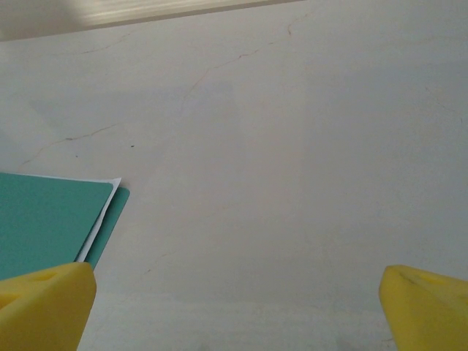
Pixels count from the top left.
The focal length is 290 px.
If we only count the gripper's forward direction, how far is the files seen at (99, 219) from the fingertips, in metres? about 0.093 metres
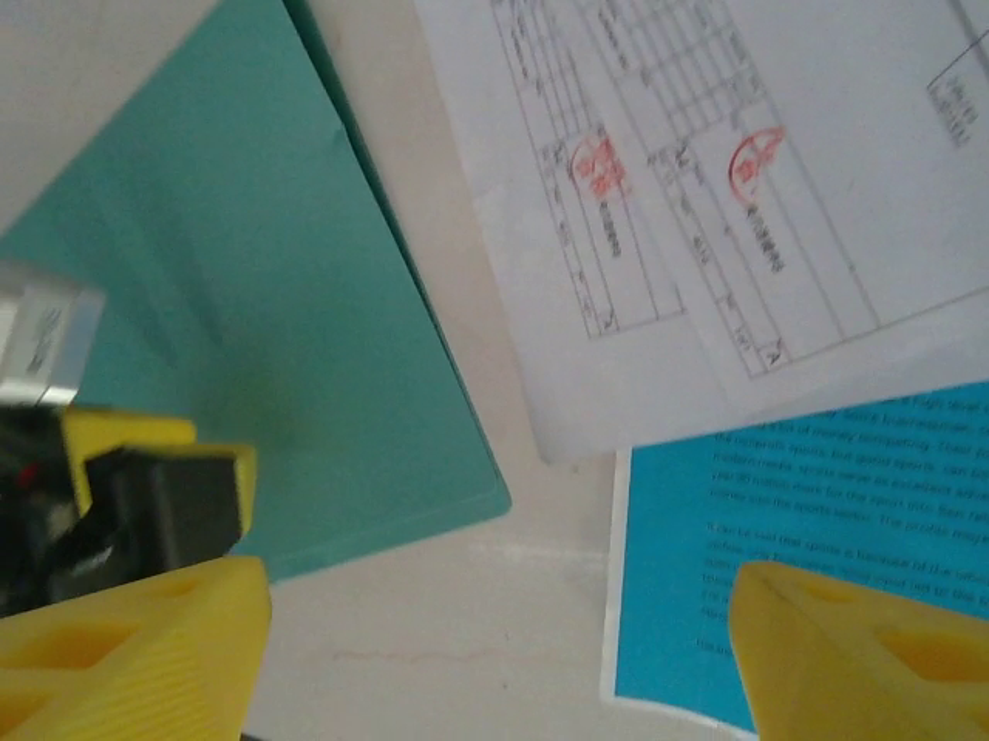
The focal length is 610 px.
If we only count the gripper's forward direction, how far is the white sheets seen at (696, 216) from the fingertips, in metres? about 0.129 metres
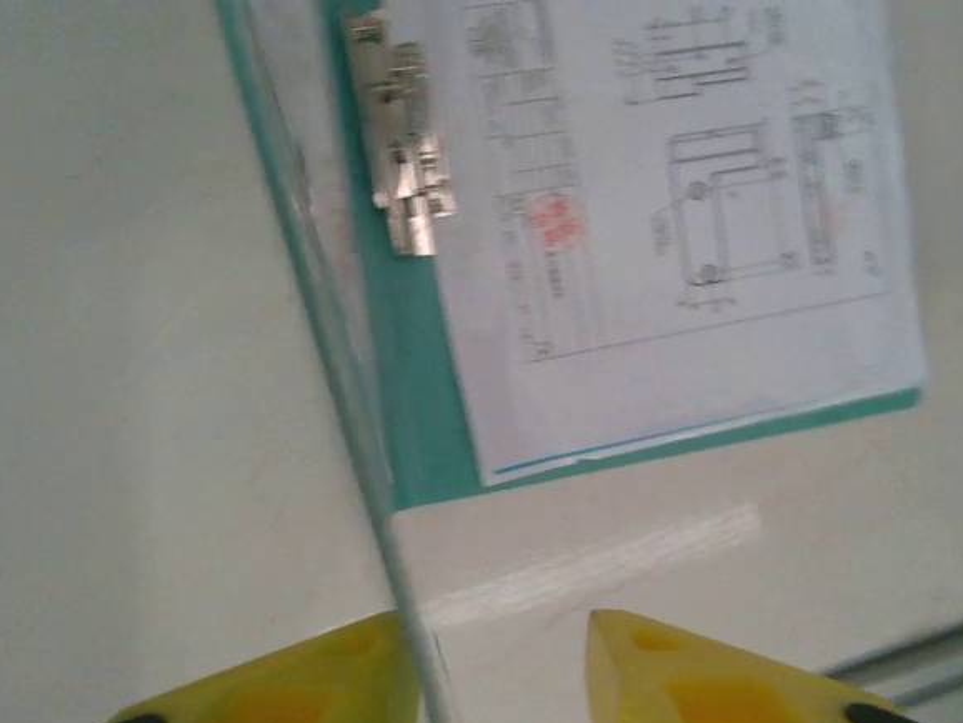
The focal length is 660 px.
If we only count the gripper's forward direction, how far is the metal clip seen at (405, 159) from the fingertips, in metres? about 0.213 metres
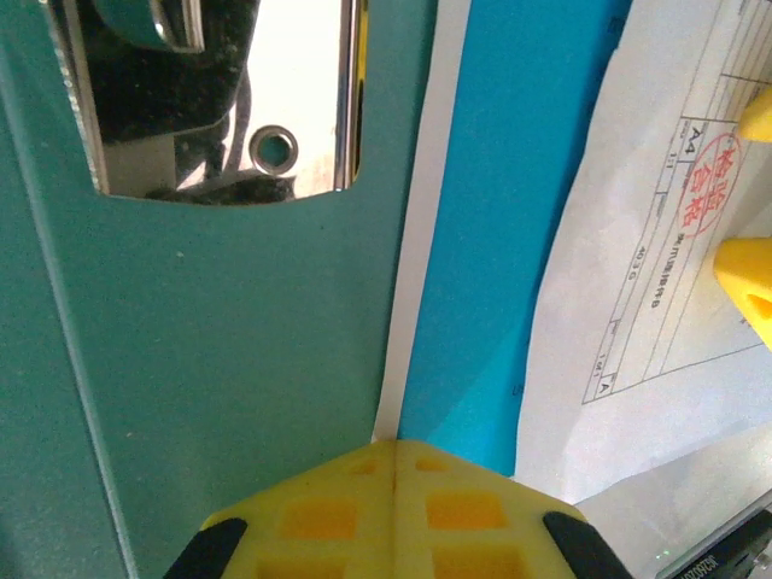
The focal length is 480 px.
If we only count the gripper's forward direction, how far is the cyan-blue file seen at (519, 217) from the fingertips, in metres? about 0.012 metres
